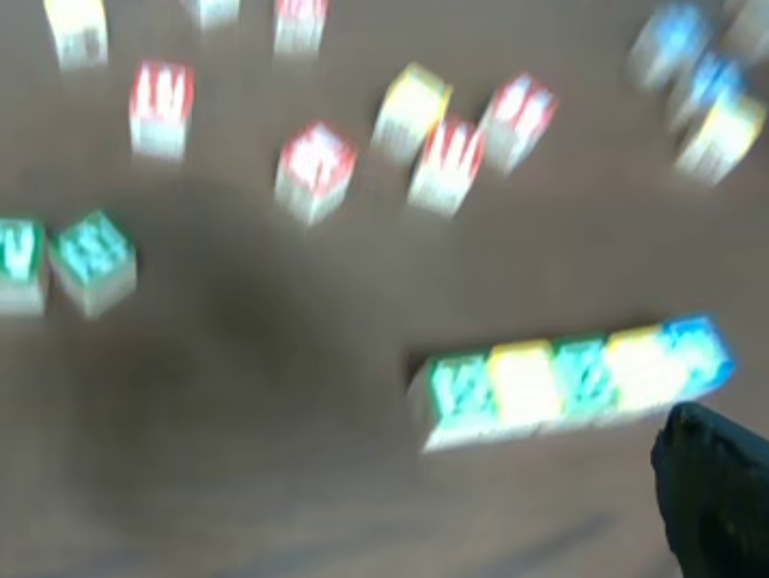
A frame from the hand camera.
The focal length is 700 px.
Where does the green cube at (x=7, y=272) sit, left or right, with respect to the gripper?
Left.

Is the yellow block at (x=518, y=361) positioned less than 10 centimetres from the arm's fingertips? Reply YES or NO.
NO.

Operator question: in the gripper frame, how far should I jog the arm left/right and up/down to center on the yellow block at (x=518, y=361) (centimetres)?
9.6 centimetres right; 13.6 centimetres down.

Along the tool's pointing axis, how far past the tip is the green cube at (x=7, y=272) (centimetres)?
18.9 centimetres.

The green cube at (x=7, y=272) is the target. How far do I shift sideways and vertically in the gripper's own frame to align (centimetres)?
13.2 centimetres left; 9.2 centimetres down.

